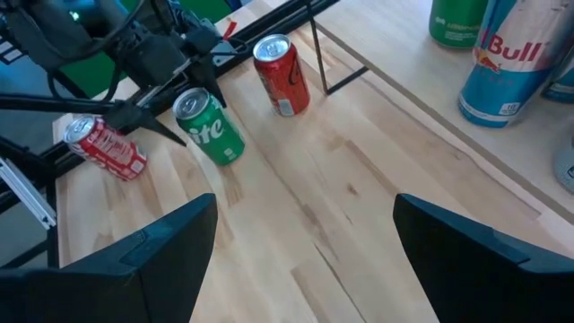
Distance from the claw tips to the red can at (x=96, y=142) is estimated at forty-four centimetres.
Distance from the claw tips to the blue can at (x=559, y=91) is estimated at twenty-five centimetres.
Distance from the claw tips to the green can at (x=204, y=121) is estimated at thirty-two centimetres.
